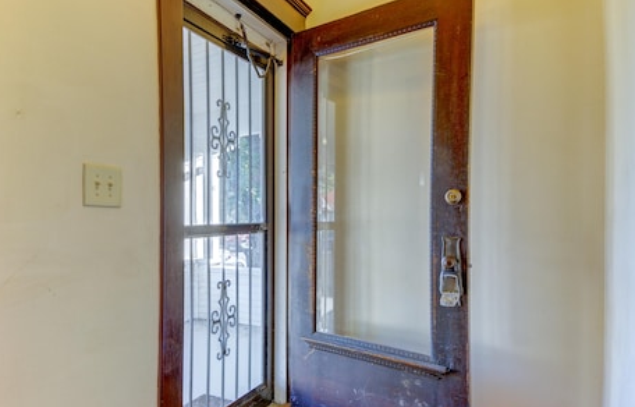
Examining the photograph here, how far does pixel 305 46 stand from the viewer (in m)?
1.99

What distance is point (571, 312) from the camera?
5.39 feet

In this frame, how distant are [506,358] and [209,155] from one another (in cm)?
153

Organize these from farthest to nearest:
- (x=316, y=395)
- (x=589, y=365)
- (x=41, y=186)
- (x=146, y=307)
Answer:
(x=316, y=395) → (x=589, y=365) → (x=146, y=307) → (x=41, y=186)

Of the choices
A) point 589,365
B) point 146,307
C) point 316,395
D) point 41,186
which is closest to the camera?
point 41,186

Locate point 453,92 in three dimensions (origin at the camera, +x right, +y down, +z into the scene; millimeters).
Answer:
(520, -432, 1633)

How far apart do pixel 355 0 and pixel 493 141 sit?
982mm

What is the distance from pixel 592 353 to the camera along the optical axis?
1621 mm

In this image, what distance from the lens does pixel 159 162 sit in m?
1.21

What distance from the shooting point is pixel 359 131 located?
205cm

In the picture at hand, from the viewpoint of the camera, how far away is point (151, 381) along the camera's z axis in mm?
1181

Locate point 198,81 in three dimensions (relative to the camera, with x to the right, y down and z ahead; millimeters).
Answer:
(-522, -526, 1664)

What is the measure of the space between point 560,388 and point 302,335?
107cm

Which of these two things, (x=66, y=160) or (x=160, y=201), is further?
(x=160, y=201)

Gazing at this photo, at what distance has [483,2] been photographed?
1.80m

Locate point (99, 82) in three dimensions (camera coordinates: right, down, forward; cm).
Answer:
(-62, -34, 105)

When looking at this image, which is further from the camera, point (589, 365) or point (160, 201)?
point (589, 365)

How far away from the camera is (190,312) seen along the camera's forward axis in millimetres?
1620

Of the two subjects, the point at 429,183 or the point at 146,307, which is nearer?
the point at 146,307

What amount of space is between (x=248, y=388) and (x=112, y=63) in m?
1.62

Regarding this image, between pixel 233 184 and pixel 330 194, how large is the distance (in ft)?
1.66

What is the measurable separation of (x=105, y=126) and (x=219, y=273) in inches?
35.9

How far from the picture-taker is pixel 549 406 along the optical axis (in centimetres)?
167
